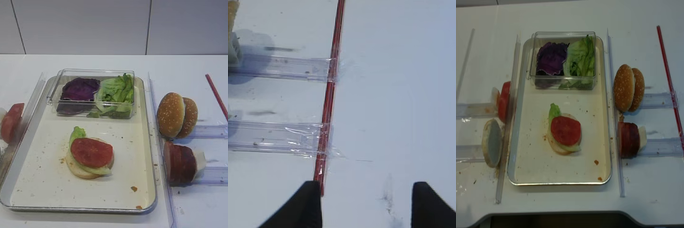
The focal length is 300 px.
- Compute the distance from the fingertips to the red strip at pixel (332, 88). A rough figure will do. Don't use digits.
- Twenty-seven centimetres.
